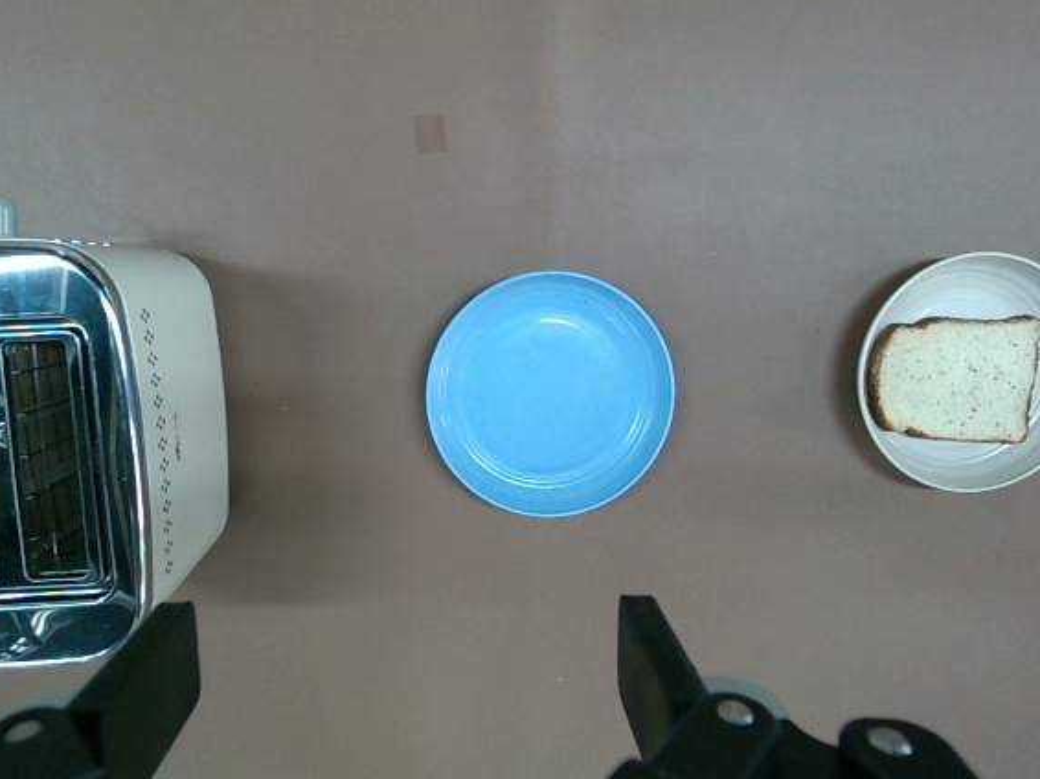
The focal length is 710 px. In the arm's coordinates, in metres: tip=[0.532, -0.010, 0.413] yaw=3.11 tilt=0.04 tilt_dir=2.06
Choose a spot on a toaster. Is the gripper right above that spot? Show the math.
Toaster: at (87, 338)
Going straight down, the gripper lands at: (435, 364)
Error right in the image ≈ -0.190 m
Error up in the image ≈ 0.042 m
Image right, in the arm's axes = (cos(yaw), sin(yaw)) = (cos(3.11), sin(3.11)) = (-1.000, 0.032)
Image up, in the arm's axes = (-sin(yaw), cos(yaw)) = (-0.032, -1.000)
Move = error right · image right + error up · image up = -0.190 · (-1.000, 0.032) + 0.042 · (-0.032, -1.000) = (0.189, -0.048) m
New position = tip + move = (0.532, -0.010) + (0.189, -0.048) = (0.721, -0.058) m
Distance to move = √(0.189² + (-0.048)²) = 0.195 m
Lined up (within 0.02 m)? 0.195 ≥ 0.02, so no
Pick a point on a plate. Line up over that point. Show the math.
Plate: at (552, 384)
Going straight down, the gripper lands at: (435, 364)
Error right in the image ≈ 0.094 m
Error up in the image ≈ -0.021 m
Image right, in the arm's axes = (cos(yaw), sin(yaw)) = (cos(3.11), sin(3.11)) = (-1.000, 0.032)
Image up, in the arm's axes = (-sin(yaw), cos(yaw)) = (-0.032, -1.000)
Move = error right · image right + error up · image up = 0.094 · (-1.000, 0.032) + (-0.021) · (-0.032, -1.000) = (-0.093, 0.024) m
New position = tip + move = (0.532, -0.010) + (-0.093, 0.024) = (0.439, 0.014) m
Distance to move = √((-0.093)² + 0.024²) = 0.096 m
Lined up before moving (within 0.02 m)? 0.096 ≥ 0.02, so no
